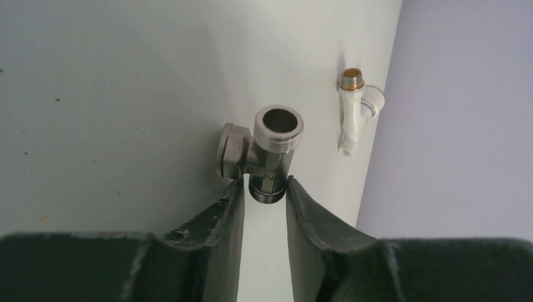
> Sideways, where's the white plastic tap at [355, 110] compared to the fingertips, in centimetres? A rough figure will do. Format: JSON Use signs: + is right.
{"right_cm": 10}
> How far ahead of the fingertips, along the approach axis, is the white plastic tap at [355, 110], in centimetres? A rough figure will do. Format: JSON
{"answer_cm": 14}
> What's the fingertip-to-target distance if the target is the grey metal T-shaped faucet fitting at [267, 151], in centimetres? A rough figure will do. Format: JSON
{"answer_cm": 4}
